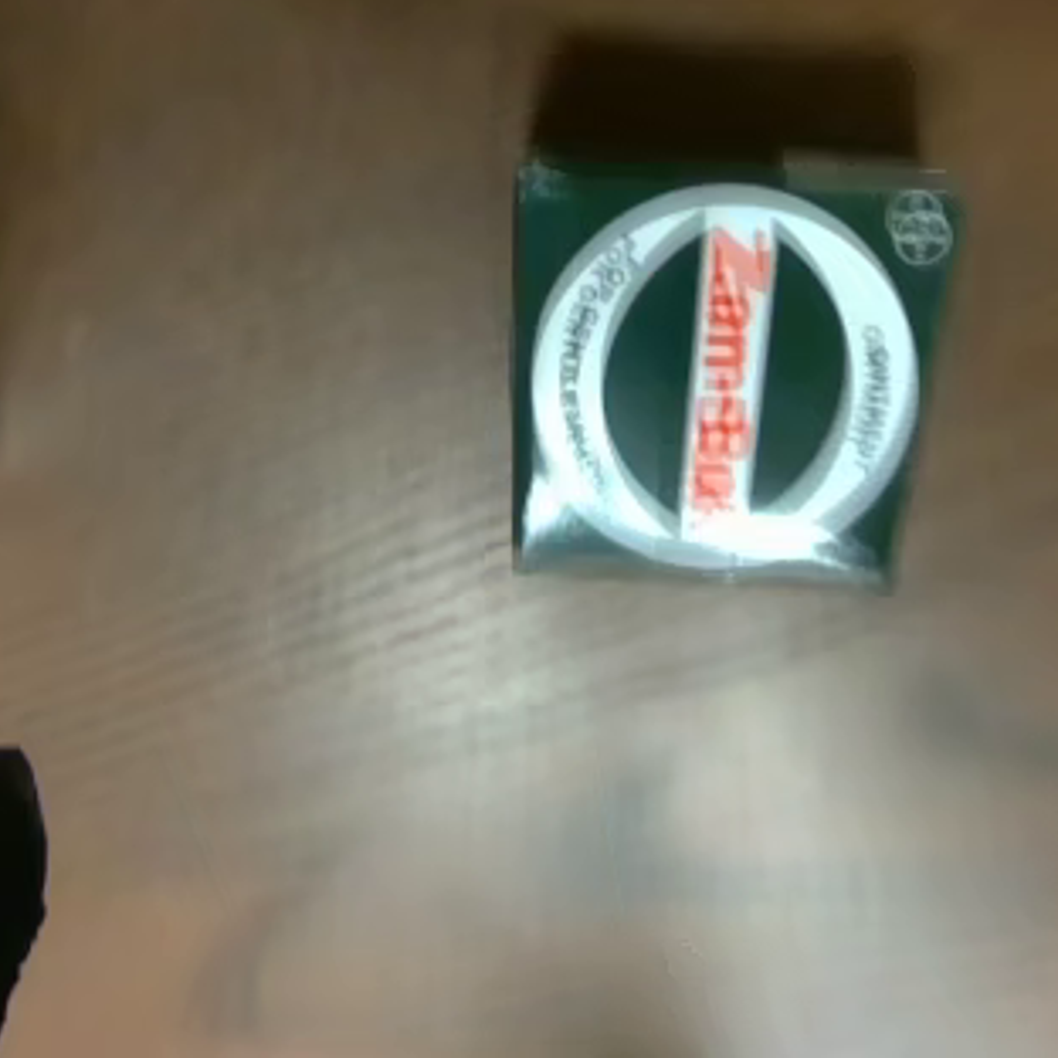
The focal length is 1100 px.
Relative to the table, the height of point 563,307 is three centimetres.
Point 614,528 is three centimetres above the table.
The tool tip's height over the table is ten centimetres.
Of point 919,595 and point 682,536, point 682,536 is higher.
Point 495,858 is zero centimetres above the table.
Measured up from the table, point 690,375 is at three centimetres.
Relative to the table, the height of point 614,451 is three centimetres.
